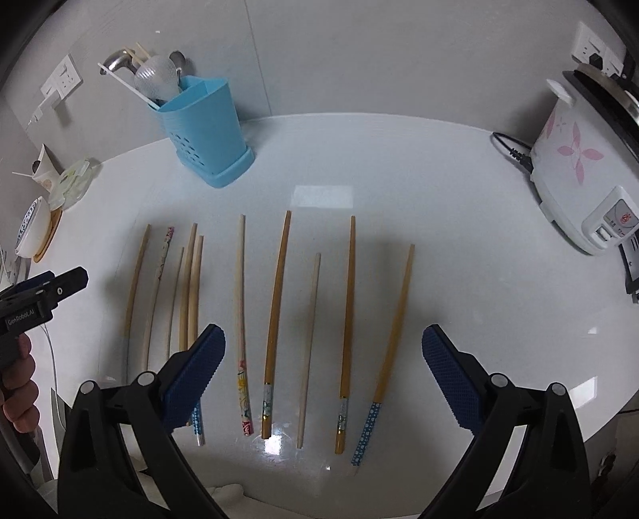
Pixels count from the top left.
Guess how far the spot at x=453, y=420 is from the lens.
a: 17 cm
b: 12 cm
a
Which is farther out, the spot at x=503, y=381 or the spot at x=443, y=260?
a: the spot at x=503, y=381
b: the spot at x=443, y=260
b
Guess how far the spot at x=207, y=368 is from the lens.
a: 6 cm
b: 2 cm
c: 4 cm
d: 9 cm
d
